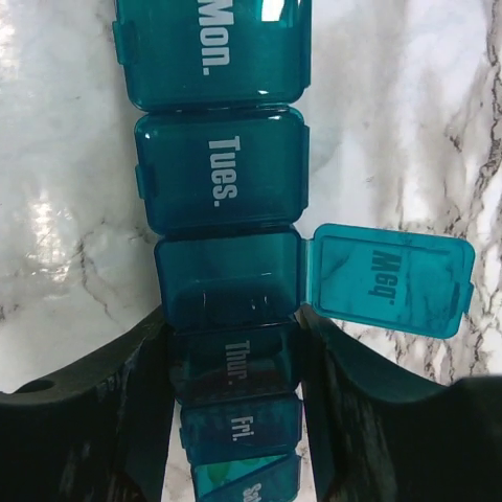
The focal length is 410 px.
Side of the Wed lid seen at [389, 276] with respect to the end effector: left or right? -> right
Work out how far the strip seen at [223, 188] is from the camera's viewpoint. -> approx. 4 in
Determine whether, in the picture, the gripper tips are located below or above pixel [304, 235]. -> below
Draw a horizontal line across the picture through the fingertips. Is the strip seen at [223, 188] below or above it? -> above
